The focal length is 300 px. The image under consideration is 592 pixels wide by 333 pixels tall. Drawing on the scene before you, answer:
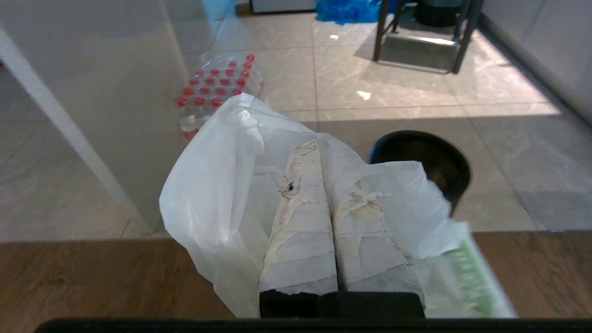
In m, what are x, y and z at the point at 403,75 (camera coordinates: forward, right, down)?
(1.497, 0.537, -0.468)

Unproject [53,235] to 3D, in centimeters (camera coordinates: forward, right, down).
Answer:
(93.7, -77.3, 21.6)

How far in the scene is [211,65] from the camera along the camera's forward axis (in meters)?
1.21

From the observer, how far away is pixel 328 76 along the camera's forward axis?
1521 mm

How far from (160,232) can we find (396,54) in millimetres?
1476

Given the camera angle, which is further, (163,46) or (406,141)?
(163,46)

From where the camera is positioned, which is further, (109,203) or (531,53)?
(531,53)

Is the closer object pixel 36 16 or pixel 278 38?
pixel 36 16

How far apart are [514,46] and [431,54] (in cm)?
42.6

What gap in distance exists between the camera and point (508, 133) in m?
1.16

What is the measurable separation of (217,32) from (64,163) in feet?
4.09

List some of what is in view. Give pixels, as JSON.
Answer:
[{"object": "trash bag", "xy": [218, 185]}]

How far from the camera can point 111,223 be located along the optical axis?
3.160 feet

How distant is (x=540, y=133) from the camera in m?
1.15

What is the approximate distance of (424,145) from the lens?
0.69m

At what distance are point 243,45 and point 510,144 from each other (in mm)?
1490

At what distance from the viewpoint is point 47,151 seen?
1.24 metres

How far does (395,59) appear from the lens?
63.64 inches
